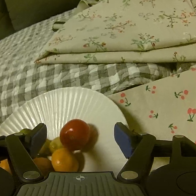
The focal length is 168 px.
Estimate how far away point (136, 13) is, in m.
0.306
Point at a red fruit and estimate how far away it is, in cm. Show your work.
Pixel: (75, 134)
Endpoints: (62, 128), (88, 142)
Size in pixels = √((88 - 62)² + (142 - 128)²) = 30 px
Physical size ≈ 3.4 cm
Distance from the camera = focal length · physical size / size in pixels = 168 · 3.4 / 30 = 19.0 cm
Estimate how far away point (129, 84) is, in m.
0.211
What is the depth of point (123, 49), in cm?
24.6
